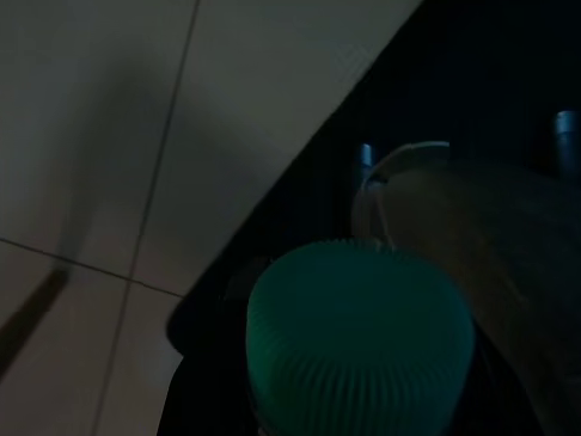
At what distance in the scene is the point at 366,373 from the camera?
6.0 centimetres

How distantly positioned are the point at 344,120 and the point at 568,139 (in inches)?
10.94

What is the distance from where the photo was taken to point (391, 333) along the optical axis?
6.4 cm

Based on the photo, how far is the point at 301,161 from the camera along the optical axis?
63.4 centimetres

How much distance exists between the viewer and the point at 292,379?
6.2cm

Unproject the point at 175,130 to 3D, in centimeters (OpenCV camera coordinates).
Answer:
(-15.0, -11.5, 64.0)

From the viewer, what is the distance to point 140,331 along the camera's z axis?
2.364 feet

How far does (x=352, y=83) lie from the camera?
601 millimetres

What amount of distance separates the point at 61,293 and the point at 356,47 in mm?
539

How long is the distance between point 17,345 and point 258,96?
417mm

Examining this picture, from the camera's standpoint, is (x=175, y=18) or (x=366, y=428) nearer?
(x=366, y=428)

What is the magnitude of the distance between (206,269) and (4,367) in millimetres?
264

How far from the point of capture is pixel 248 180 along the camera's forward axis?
648mm

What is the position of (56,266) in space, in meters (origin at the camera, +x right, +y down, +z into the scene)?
(-0.335, 0.070, 0.703)

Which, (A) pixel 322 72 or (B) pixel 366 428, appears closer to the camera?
(B) pixel 366 428

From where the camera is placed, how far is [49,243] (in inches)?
27.37

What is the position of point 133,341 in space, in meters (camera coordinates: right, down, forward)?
(-0.233, 0.183, 0.726)

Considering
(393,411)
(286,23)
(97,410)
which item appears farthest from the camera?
(97,410)

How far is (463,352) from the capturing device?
0.065 m

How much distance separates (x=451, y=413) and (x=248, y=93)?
59.0 cm

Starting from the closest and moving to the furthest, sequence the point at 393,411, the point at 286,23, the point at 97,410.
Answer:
1. the point at 393,411
2. the point at 286,23
3. the point at 97,410

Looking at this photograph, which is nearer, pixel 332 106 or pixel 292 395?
pixel 292 395

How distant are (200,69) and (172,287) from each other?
30.3cm
